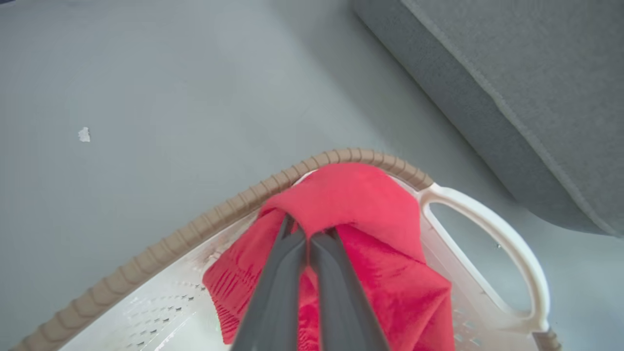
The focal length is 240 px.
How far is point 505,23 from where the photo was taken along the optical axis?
0.211 m

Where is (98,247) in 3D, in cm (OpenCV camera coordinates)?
(-19.5, 7.3, 20.9)

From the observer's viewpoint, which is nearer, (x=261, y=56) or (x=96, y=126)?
(x=96, y=126)

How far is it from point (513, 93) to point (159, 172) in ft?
1.220

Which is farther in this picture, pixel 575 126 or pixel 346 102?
pixel 346 102

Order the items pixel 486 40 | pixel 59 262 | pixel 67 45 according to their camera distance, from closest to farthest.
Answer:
pixel 59 262, pixel 486 40, pixel 67 45

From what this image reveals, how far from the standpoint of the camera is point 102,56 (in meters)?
0.271

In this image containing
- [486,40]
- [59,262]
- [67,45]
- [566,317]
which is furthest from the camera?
[566,317]

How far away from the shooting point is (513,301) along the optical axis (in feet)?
1.054

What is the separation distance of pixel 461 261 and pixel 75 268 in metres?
0.307

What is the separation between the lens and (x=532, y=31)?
0.200 metres

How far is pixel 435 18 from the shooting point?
10.00 inches

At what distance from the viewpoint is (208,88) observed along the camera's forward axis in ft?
0.986

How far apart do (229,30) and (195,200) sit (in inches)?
9.90

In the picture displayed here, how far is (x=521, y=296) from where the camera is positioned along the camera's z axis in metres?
0.330

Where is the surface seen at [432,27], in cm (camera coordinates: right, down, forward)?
(13.4, -15.7, 26.0)

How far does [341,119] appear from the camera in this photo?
0.347 metres

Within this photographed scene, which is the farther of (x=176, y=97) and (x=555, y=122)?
(x=176, y=97)

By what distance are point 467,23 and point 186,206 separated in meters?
0.341

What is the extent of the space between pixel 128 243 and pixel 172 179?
0.236ft

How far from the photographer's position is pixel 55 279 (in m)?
0.191

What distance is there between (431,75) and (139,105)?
348 millimetres

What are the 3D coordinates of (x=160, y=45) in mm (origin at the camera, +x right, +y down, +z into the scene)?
(-195, -159, 301)
